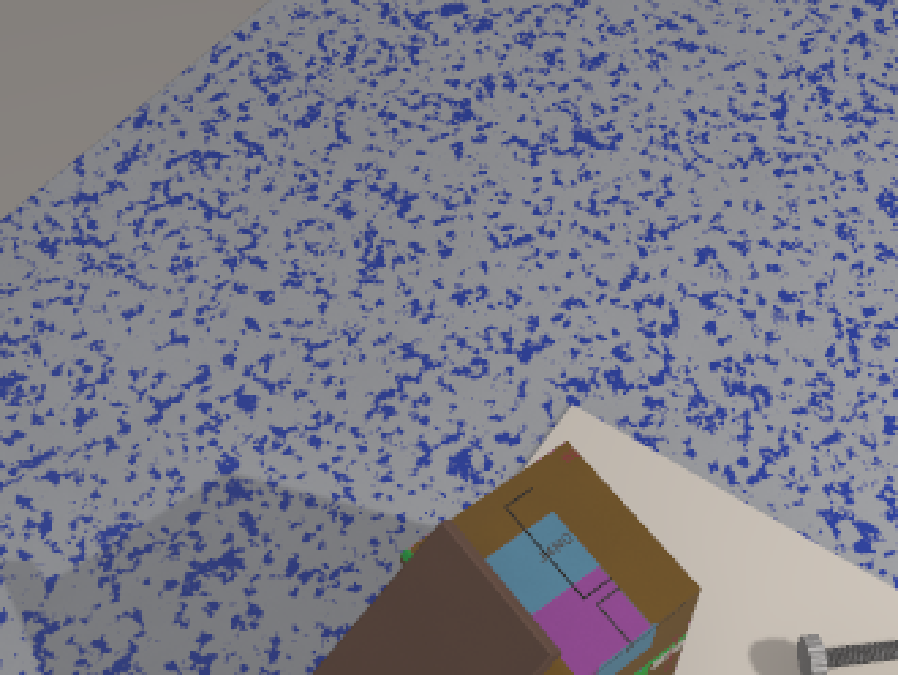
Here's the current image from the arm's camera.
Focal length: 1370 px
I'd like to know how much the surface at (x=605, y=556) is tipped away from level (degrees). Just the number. 0
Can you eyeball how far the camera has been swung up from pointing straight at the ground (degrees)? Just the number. 34
